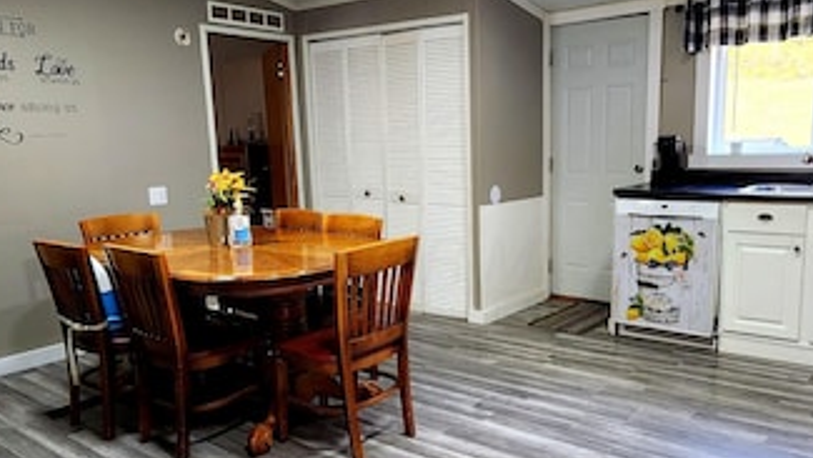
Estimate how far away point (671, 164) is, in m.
4.271
